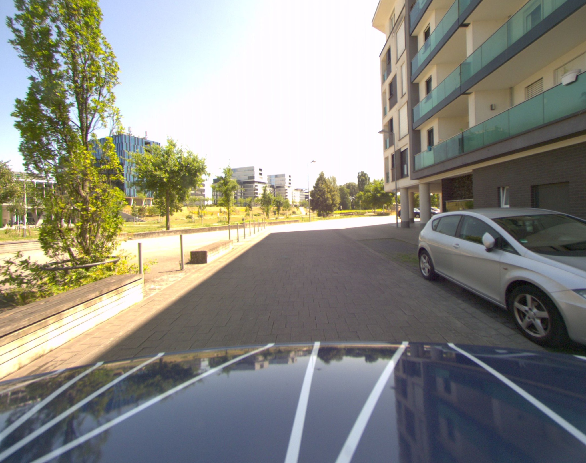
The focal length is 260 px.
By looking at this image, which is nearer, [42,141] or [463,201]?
[42,141]

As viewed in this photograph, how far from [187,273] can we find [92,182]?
124 inches

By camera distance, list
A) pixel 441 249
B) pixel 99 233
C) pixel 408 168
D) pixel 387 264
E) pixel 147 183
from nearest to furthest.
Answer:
pixel 441 249, pixel 99 233, pixel 387 264, pixel 408 168, pixel 147 183

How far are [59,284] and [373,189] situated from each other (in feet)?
152

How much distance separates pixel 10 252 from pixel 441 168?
1875cm

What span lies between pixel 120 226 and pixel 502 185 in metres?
11.7

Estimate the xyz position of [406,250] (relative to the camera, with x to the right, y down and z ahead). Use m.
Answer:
(4.32, 0.71, 9.50)

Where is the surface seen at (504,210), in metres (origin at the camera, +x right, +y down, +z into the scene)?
(7.80, -0.76, 8.78)

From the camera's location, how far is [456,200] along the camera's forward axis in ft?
40.7

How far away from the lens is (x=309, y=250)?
10.6 m

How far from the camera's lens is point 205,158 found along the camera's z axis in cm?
2082

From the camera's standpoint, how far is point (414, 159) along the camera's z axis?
14853mm

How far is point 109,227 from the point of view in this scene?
623cm

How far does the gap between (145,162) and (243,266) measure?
17.5 metres

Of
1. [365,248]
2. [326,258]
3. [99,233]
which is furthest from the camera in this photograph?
[365,248]

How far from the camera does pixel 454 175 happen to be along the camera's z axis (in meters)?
11.5

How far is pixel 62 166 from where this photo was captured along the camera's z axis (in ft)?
16.9

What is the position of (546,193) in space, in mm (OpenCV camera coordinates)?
(7689, -1122, 7060)

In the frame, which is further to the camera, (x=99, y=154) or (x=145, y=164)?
(x=145, y=164)

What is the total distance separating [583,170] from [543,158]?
4.11ft

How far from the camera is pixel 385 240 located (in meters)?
12.3

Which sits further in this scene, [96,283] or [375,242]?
[375,242]

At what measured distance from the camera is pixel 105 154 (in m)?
5.51
